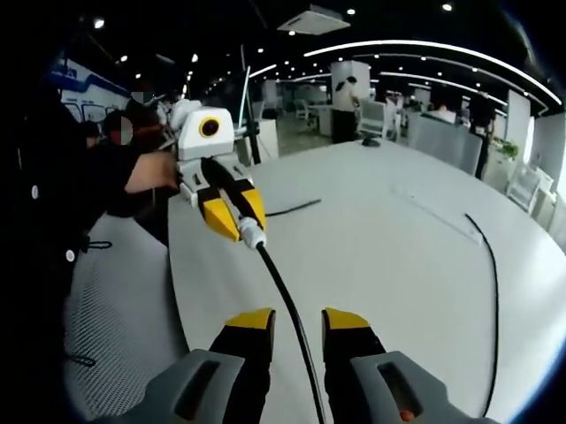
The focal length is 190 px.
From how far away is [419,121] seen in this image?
804 mm

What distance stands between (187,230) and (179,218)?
2.86 inches

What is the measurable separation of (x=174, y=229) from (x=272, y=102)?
522.0 cm

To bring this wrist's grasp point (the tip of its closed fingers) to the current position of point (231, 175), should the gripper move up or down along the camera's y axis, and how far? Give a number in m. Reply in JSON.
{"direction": "up", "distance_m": 0.115}

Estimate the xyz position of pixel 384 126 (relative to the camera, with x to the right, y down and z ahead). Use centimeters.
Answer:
(138.1, -137.1, 227.0)

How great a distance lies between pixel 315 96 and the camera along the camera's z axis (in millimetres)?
4389

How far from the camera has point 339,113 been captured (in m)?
3.155

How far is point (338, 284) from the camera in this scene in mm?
266

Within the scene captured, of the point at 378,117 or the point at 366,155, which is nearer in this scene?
the point at 366,155

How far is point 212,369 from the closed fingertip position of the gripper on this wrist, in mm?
84

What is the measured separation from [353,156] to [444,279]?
23.95 inches

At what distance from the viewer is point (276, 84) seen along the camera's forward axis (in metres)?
4.235

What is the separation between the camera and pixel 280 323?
22.3 cm

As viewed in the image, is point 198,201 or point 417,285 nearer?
point 198,201

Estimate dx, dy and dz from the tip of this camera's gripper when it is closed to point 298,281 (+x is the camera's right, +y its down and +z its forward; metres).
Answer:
(0.008, 0.034, 0.152)

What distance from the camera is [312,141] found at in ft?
11.835

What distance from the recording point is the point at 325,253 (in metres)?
0.318

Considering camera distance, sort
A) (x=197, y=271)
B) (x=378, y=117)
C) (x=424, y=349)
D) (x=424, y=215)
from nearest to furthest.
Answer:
(x=424, y=349)
(x=197, y=271)
(x=424, y=215)
(x=378, y=117)

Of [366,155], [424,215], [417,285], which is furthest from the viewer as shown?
[366,155]

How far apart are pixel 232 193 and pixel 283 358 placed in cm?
20.7

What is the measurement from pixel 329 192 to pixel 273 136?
1.723 metres

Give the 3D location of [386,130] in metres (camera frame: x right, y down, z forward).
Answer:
(1.479, -1.374, 2.369)

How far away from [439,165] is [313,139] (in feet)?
11.386

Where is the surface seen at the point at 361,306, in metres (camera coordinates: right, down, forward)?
(0.100, 0.122, 0.231)

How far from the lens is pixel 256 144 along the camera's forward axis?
0.791m

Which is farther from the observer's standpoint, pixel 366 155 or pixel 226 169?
pixel 366 155

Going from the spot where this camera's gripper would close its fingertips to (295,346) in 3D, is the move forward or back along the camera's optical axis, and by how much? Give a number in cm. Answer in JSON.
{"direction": "forward", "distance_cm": 6.9}
